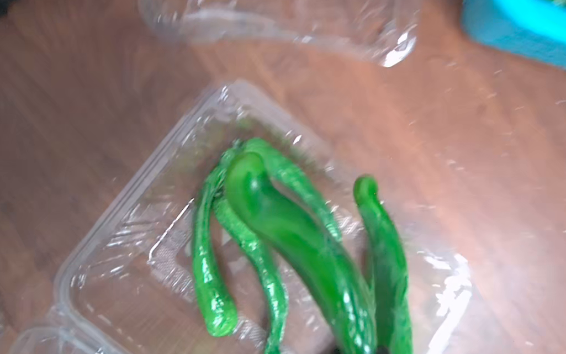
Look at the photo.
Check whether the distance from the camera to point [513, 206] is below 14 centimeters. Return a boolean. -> false
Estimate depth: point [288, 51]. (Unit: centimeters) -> ~24.4 centimeters
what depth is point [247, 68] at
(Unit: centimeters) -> ~24.5 centimeters
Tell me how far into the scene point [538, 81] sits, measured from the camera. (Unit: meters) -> ~0.233 meters
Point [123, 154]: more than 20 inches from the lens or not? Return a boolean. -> false
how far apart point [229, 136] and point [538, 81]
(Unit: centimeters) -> ~22.0 centimeters
